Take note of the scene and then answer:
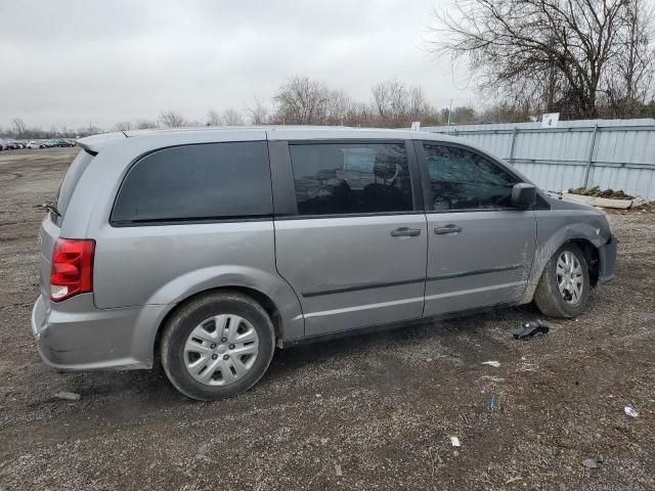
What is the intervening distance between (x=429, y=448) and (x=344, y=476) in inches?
20.7

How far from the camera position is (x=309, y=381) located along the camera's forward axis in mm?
3227

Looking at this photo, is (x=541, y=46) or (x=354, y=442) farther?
(x=541, y=46)

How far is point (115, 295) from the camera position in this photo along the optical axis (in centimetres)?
258

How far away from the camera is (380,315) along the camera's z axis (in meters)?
3.39

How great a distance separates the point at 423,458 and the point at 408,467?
0.11m

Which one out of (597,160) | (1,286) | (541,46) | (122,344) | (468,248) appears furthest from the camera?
(541,46)

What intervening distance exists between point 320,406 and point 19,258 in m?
6.07

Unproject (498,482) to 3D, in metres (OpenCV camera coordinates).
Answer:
(0.87, 1.20, 2.24)

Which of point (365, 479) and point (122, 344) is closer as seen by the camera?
point (365, 479)

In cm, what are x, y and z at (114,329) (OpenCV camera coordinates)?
(-128, 51, 264)

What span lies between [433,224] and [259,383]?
1763mm

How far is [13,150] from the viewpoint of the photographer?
67.1 meters

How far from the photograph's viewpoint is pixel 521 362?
3.43 m

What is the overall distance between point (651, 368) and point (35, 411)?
433cm

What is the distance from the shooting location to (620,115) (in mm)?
16641

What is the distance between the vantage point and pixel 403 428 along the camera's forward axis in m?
2.66

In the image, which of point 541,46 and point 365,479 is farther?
point 541,46

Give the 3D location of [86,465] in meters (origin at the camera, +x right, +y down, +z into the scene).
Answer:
(-1.29, 1.18, 2.37)

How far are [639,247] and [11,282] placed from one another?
910 centimetres

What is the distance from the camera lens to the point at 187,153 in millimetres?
2818

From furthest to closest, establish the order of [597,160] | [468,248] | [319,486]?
[597,160] → [468,248] → [319,486]

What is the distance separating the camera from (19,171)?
27.1 meters
